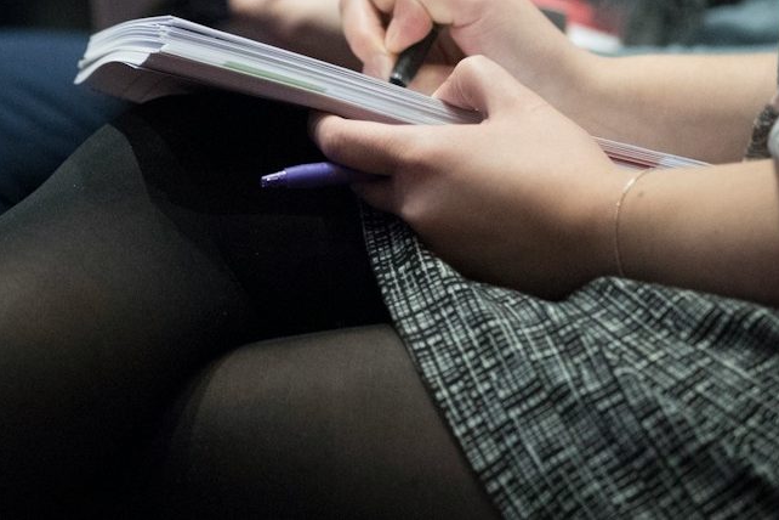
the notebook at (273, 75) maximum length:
253 millimeters.
